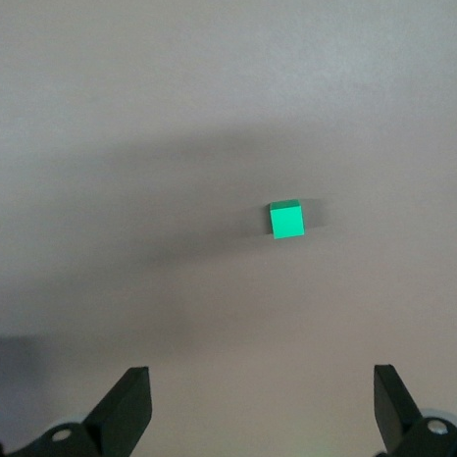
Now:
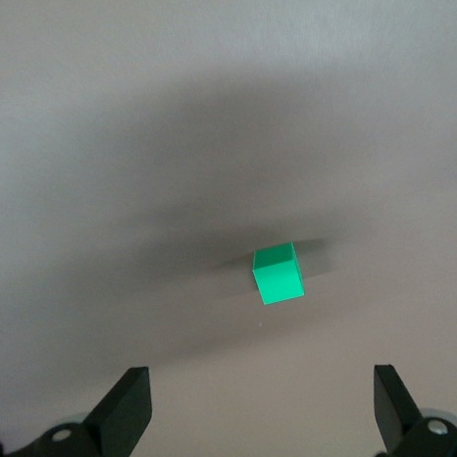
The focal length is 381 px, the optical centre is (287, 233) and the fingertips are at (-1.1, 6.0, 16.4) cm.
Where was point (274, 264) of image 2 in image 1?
[284, 208]
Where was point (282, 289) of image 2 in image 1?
[290, 226]
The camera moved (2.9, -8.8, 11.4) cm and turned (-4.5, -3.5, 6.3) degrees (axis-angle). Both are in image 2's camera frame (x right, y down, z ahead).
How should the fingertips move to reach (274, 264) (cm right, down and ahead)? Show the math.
Same point in image 1: (284, 208)
Lens distortion: small
Corrected for the turn = (284, 208) rotated by (4.5, 3.5, -6.3) degrees = (303, 177)
Disparity in y = 177 - 264 = -87 px
Pixels from centre = 177 - 233 = -56 px
Depth = (focal length × move down - pixels from centre × move ahead) / disparity = (381 × (-8.8) - (-56) × 11.4) / (-87) = (-3352.8 - (-638.4)) / (-87) = -2714.4 / (-87) = 31.2 cm
Right of the camera = (x - centre x) × depth / focal length = (274 - 287) × 31.2 / 381 = -1.1 cm
Down from the camera = (y - centre y) × depth / focal length = (264 - 233) × 31.2 / 381 = 2.5 cm
Offset = (right, down, depth) - fingertips = (-1.1, 2.5, 31.2) - (-1.1, 6.0, 16.4) = (0.0, -3.5, 14.8) cm
Would closing now pinch that exact spot? no
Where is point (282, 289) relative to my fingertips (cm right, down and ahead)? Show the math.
Same point in image 1: (290, 226)
Lens distortion: small
Corrected for the turn = (290, 226) rotated by (4.5, 3.5, -6.3) degrees = (311, 194)
Disparity in y = 194 - 289 = -95 px
Pixels from centre = 194 - 233 = -39 px
Depth = (focal length × move down - pixels from centre × move ahead) / disparity = (381 × (-8.8) - (-39) × 11.4) / (-95) = (-3352.8 - (-444.6)) / (-95) = -2908.2 / (-95) = 30.6 cm
Right of the camera = (x - centre x) × depth / focal length = (282 - 287) × 30.6 / 381 = -0.4 cm
Down from the camera = (y - centre y) × depth / focal length = (289 - 233) × 30.6 / 381 = 4.5 cm
Offset = (right, down, depth) - fingertips = (-0.4, 4.5, 30.6) - (-1.1, 6.0, 16.4) = (0.7, -1.5, 14.2) cm
Would closing now pinch that exact spot? no
